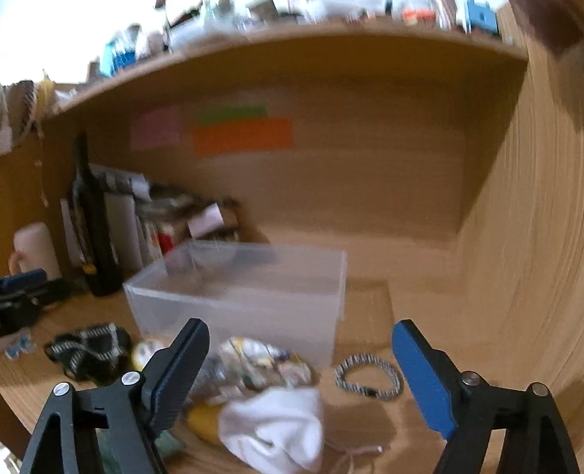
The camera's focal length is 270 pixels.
Q: Which is closest to the camera between the point at (210, 69) and the point at (412, 337)?
A: point at (412, 337)
Q: Which is closest to the camera between the point at (306, 97) and the point at (267, 342)?
A: point at (267, 342)
Q: Which is closest to the camera between the point at (142, 96) and the point at (281, 459)?
A: point at (281, 459)
Q: Along the viewing direction, how far away is the point at (474, 363)? Measure in mm.
A: 229
